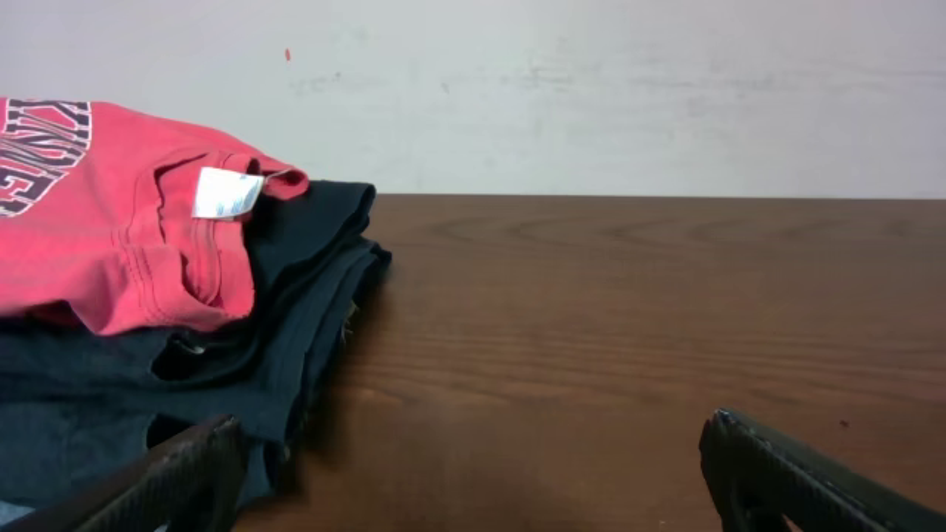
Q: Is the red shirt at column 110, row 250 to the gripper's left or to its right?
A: Looks like left.
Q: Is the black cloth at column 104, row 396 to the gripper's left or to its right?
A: Looks like left.
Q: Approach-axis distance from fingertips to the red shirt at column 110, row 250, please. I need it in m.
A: Estimated 0.117 meters.
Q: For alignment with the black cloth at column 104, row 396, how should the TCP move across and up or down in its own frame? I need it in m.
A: It's 0.160 meters left and 0.068 meters down.
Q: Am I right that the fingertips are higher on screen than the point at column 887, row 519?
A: Yes.
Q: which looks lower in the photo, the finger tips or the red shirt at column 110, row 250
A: In the photo, the finger tips appear lower than the red shirt at column 110, row 250.
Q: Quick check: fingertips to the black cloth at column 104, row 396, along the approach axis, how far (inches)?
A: Around 3.4 inches forward.
